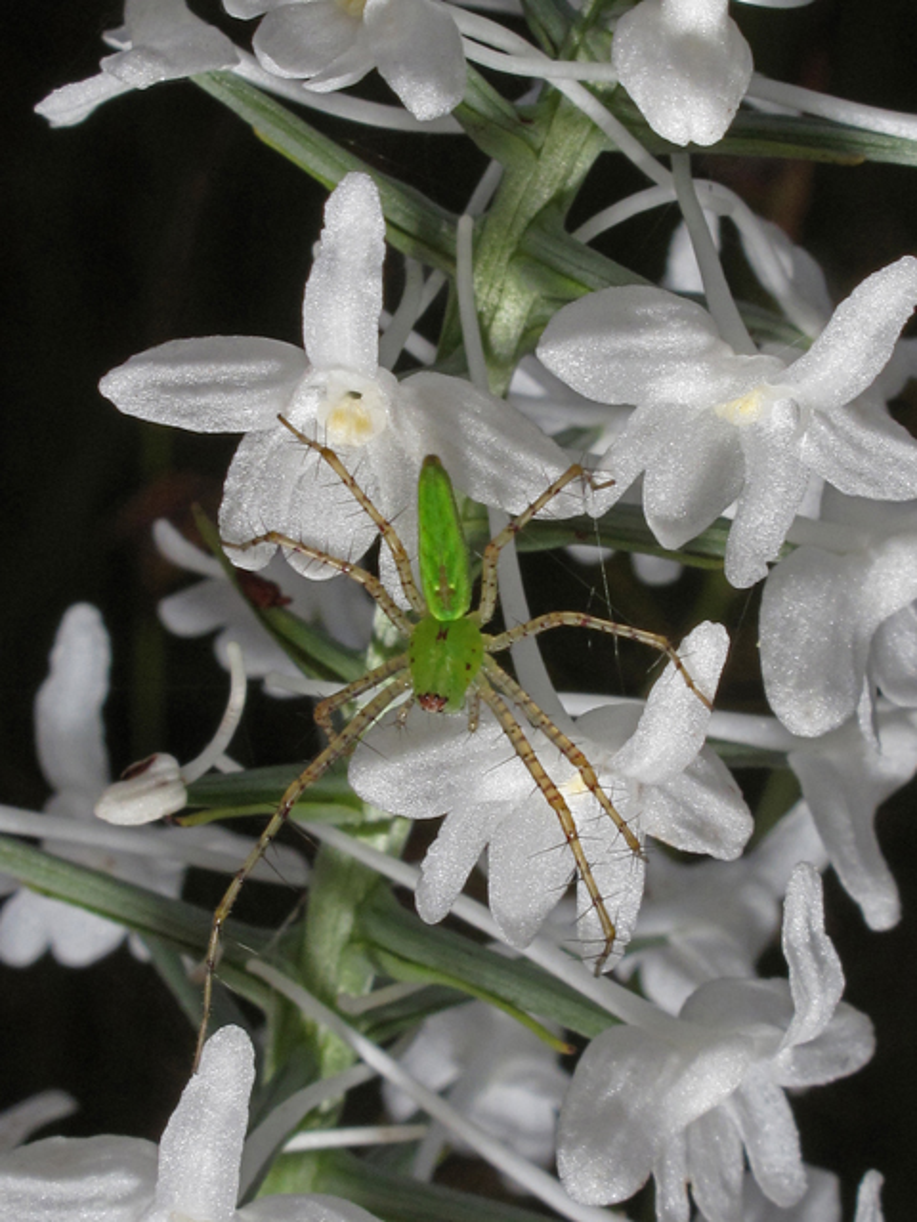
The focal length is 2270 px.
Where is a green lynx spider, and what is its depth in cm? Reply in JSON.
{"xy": [444, 669], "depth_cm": 7.7}
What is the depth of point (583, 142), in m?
0.07
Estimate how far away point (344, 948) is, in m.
0.08
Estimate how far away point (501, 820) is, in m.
0.07
